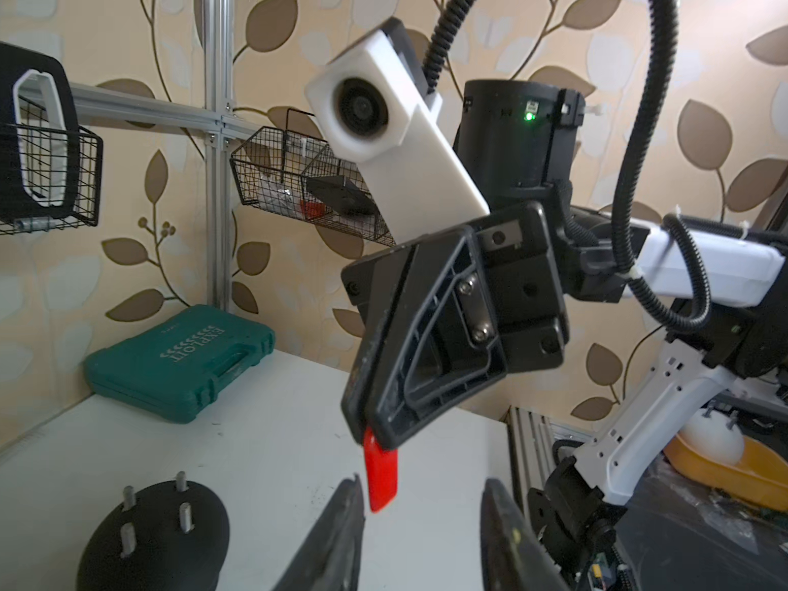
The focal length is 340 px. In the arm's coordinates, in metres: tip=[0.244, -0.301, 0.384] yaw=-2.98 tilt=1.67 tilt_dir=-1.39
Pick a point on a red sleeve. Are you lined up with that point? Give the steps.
Red sleeve: pixel (380, 478)
Spot straight below the gripper: below the image
Error right in the image ≈ -0.012 m
Error up in the image ≈ 0.011 m
Image right, in the arm's axes = (cos(yaw), sin(yaw)) = (cos(-2.98), sin(-2.98)) = (-0.987, -0.161)
Image up, in the arm's axes = (-sin(yaw), cos(yaw)) = (0.161, -0.987)
Move = error right × image right + error up × image up = -0.012 × (-0.987, -0.161) + 0.011 × (0.161, -0.987) = (0.014, -0.009) m
Target = tip + move = (0.244, -0.301) + (0.014, -0.009) = (0.258, -0.310) m
Distance to move = √(0.014² + (-0.009)²) = 0.017 m
Lined up (within 0.02 m)? 0.017 < 0.02, so yes
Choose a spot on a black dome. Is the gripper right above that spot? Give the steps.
Black dome: pixel (157, 559)
Spot straight below the gripper: below the image
Error right in the image ≈ -0.186 m
Error up in the image ≈ 0.131 m
Image right, in the arm's axes = (cos(yaw), sin(yaw)) = (cos(-2.98), sin(-2.98)) = (-0.987, -0.161)
Image up, in the arm's axes = (-sin(yaw), cos(yaw)) = (0.161, -0.987)
Move = error right × image right + error up × image up = -0.186 × (-0.987, -0.161) + 0.131 × (0.161, -0.987) = (0.205, -0.099) m
Target = tip + move = (0.244, -0.301) + (0.205, -0.099) = (0.449, -0.400) m
Distance to move = √(0.205² + (-0.099)²) = 0.228 m
Lined up (within 0.02 m)? 0.228 ≥ 0.02, so no
